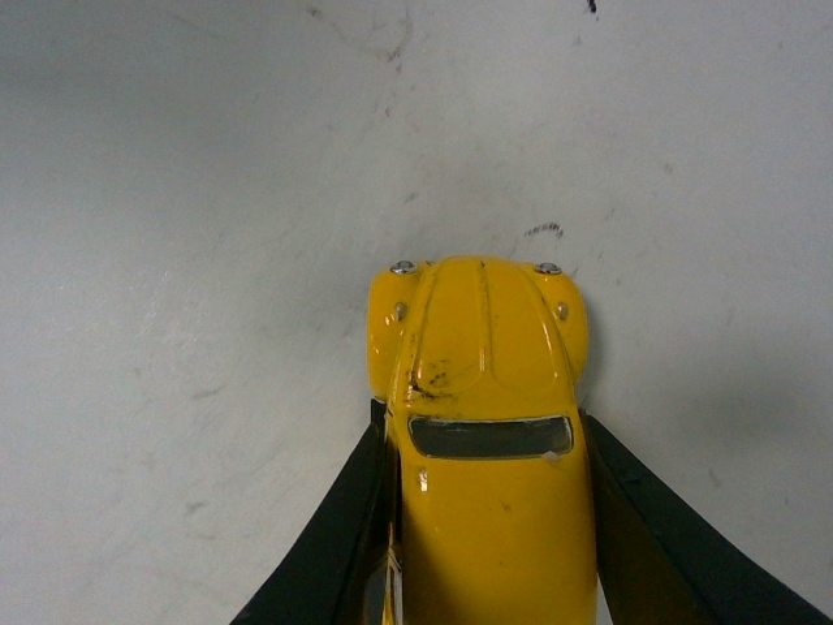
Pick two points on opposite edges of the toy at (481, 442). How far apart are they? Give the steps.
Actual size ~ 3.3 cm
Opposite edges: (389, 446), (583, 438)
Apparent size = sqrt((583 - 389)**2 + (446 - 438)**2) = 194 px
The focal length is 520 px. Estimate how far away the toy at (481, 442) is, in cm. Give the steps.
Distance from the camera = focal length * actual size / apparent size = 520 * 3.3 / 194 = 8.8 cm
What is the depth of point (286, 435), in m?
0.112
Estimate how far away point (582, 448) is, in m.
0.088
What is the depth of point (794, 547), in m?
0.129
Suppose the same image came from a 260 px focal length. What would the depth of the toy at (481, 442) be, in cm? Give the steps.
Distance from the camera = focal length * actual size / apparent size = 260 * 3.3 / 194 = 4.4 cm
